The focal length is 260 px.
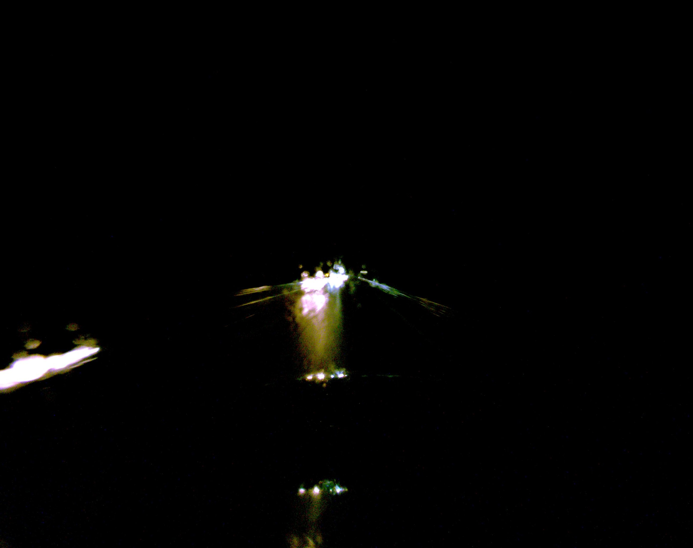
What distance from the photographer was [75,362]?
266cm

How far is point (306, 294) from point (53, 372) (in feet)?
70.9

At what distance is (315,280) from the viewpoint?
24.2m

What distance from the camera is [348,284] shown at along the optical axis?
78.8 meters

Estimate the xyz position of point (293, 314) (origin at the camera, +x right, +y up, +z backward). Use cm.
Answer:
(-228, -161, -1020)

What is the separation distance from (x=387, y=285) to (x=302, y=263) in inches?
506

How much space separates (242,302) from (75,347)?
3.12 meters

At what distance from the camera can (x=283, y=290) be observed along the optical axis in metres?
24.3

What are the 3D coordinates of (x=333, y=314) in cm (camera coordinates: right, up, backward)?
(-70, -161, -1019)

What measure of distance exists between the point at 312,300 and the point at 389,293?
28.8 feet

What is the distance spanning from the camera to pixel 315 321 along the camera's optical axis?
8.53 meters

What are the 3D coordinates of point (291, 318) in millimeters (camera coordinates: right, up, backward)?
(-2153, -1616, -9261)

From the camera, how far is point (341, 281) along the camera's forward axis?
5321 cm

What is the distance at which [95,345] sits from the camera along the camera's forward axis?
2.79 metres

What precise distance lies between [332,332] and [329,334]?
13.5 inches

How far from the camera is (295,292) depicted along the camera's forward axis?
22860 millimetres

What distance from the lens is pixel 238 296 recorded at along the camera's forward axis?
5897 mm
